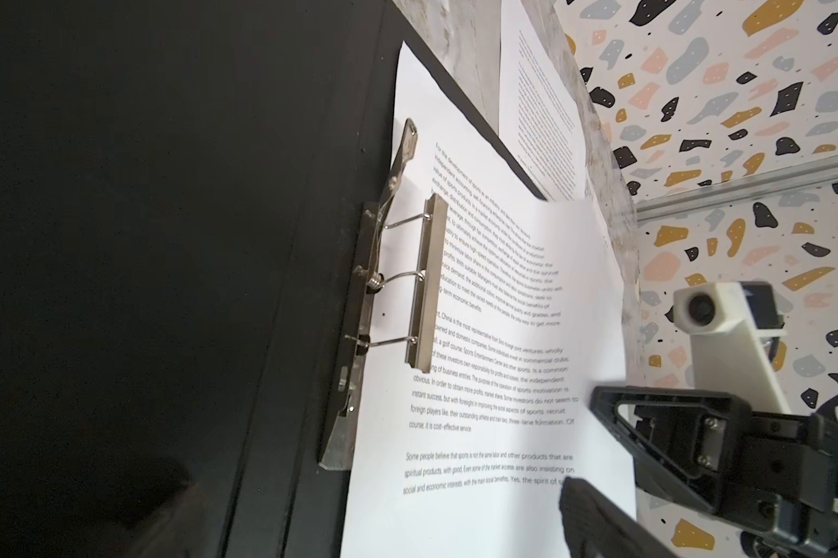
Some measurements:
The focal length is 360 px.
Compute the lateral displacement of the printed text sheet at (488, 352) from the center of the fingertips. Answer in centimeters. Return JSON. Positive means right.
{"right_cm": 6.6}
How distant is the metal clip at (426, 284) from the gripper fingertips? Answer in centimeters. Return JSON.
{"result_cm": 7.4}
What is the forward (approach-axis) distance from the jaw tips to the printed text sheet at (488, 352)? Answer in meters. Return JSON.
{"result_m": 0.117}
